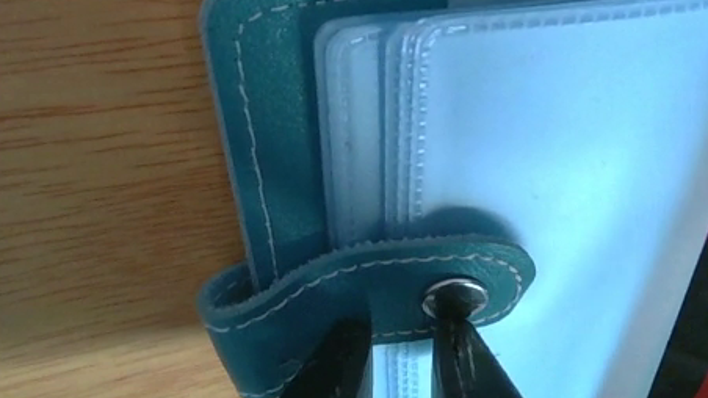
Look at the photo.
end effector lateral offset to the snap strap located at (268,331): 1.8 centimetres left
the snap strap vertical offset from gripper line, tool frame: 1.0 centimetres up
